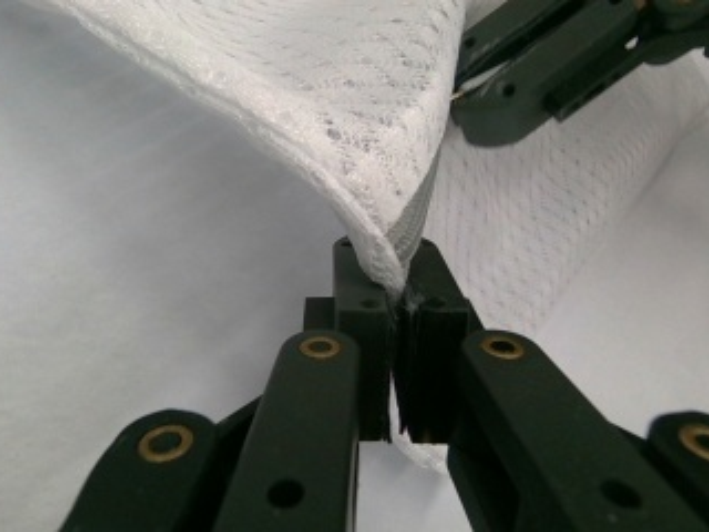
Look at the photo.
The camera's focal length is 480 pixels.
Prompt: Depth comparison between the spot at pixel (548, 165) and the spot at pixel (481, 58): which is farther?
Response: the spot at pixel (548, 165)

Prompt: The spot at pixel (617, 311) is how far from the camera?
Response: approx. 7.5 in

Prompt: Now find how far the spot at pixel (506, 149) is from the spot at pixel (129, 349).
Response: approx. 5.6 in

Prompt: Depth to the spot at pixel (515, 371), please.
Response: approx. 2.7 in

